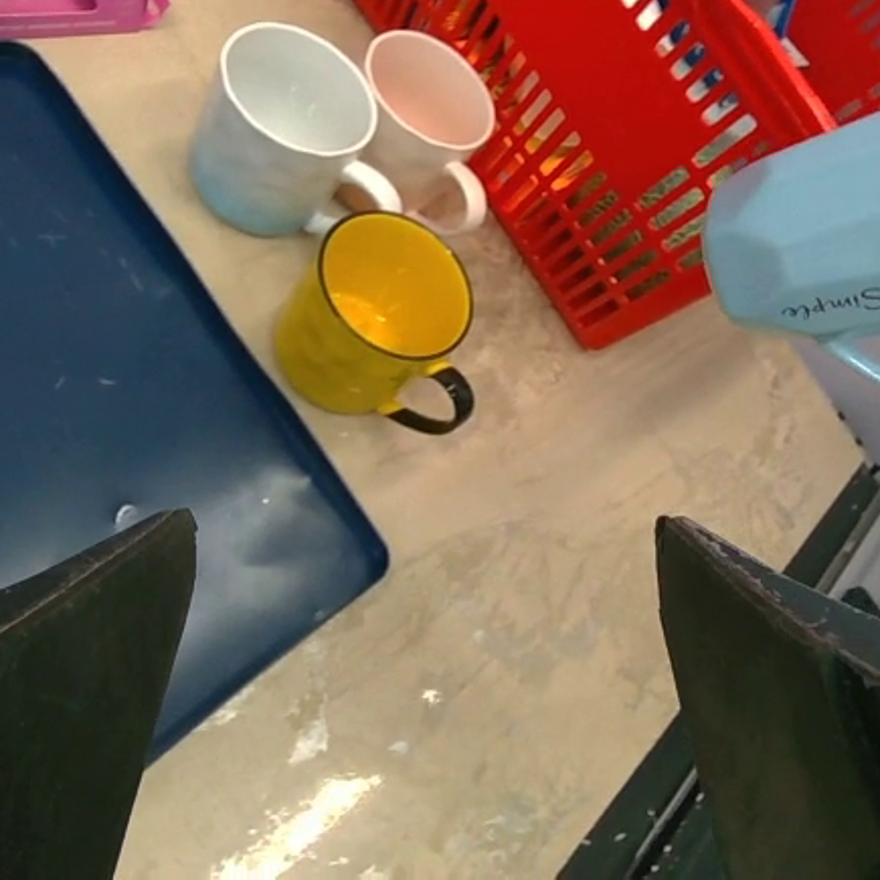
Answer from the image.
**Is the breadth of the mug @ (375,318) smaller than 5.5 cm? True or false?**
false

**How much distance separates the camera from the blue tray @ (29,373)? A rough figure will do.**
about 38 cm

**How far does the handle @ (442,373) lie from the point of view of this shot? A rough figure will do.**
about 41 cm

